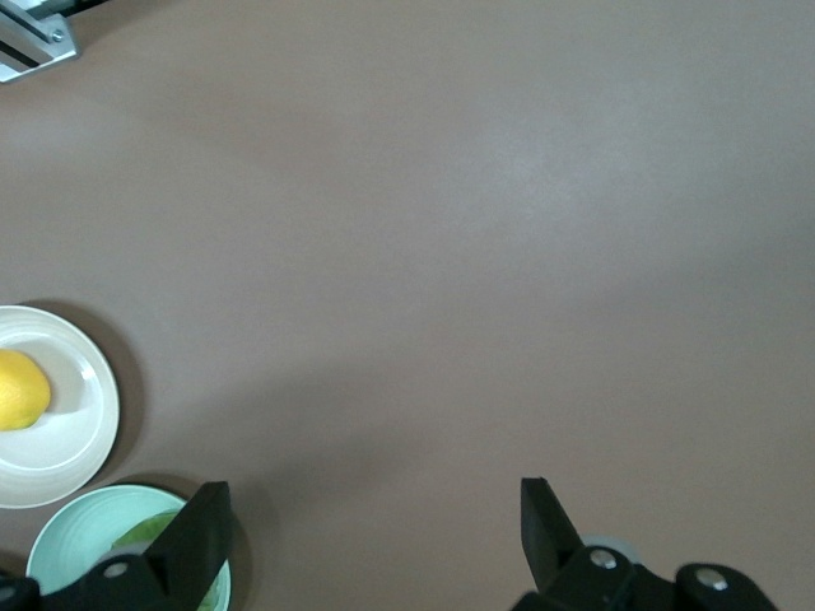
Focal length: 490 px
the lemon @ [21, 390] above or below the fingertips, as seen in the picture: Above.
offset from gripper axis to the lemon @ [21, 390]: Left: 338 millimeters; down: 47 millimeters.
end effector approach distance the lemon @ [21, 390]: 276 millimeters.
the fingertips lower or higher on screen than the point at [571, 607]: Higher.
